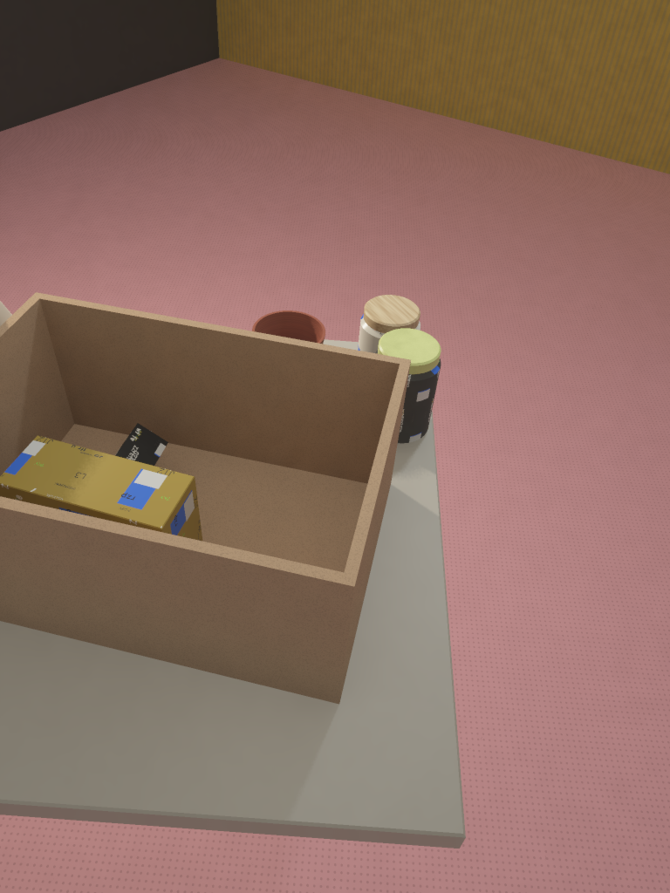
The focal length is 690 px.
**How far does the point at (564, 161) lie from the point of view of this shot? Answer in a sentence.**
It's about 3.53 m away.

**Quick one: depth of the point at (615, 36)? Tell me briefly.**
Roughly 3.27 m.

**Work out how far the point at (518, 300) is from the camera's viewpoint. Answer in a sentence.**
That's 2.54 m.

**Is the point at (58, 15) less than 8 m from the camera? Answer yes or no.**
Yes

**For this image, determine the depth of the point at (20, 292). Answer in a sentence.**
I'd say 2.39 m.

